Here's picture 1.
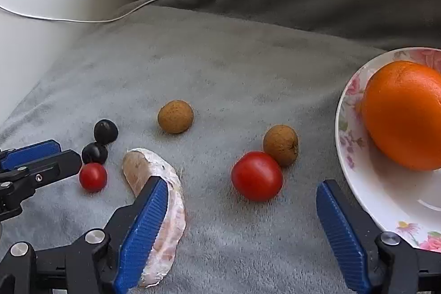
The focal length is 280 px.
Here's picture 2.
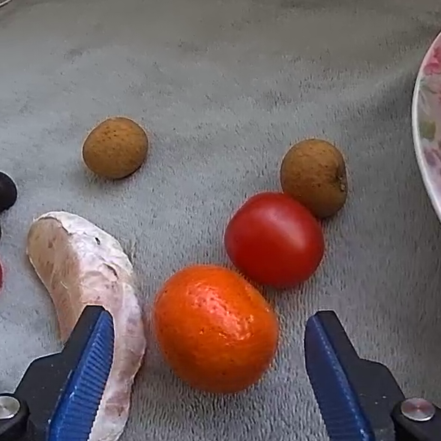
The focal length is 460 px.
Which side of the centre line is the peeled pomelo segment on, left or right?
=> left
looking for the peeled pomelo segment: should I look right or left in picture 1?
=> left
